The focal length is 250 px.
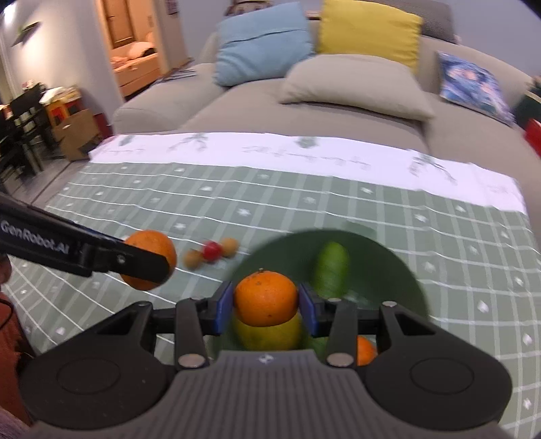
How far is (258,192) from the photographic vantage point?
43.6 centimetres

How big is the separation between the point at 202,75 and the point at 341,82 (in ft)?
2.07

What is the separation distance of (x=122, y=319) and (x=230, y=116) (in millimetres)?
715

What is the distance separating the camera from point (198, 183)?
0.47 m

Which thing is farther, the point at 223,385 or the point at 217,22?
the point at 217,22

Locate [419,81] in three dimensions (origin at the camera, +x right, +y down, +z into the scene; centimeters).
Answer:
(66.2, -64.0, 82.4)

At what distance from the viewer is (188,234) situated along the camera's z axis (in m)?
0.38

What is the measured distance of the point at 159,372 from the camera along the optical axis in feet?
0.16

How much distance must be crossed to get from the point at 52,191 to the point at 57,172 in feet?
1.31

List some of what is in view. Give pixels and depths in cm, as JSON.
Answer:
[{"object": "plate", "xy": [389, 263], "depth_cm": 23.3}, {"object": "small orange", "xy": [266, 298], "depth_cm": 13.1}, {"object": "brown fruits", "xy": [193, 259], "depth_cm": 32.6}, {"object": "yellow fruit", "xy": [271, 333], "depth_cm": 21.0}, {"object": "cucumber", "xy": [331, 268], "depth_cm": 24.3}, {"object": "red fruit", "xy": [212, 251], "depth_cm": 33.1}]

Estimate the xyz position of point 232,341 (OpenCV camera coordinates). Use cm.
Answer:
(-3.4, 10.8, 22.2)

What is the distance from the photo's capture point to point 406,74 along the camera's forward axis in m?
0.64

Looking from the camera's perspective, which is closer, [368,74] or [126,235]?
[126,235]

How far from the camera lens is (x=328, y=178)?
0.45 meters

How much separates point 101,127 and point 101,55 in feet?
2.29

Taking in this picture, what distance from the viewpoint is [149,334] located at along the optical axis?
71 mm

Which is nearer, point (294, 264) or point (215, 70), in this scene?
point (294, 264)

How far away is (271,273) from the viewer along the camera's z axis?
14.5 cm
